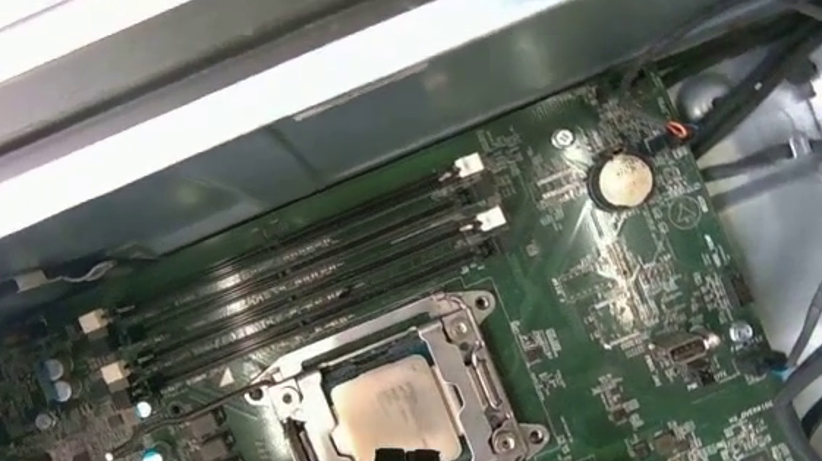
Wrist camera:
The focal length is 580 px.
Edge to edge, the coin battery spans 2.4 cm.
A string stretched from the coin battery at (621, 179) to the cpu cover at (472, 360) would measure 8.8 cm.
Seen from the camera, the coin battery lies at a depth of 21.6 cm.
